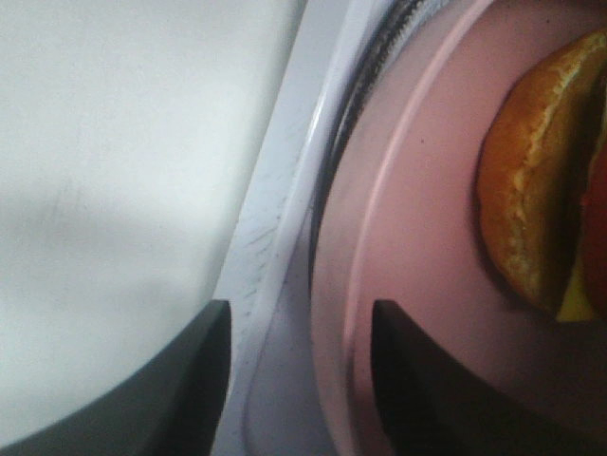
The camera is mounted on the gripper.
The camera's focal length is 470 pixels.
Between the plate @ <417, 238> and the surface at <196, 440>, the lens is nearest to the surface at <196, 440>.
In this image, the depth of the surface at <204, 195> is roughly 18 centimeters.
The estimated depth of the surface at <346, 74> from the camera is 14 centimeters.
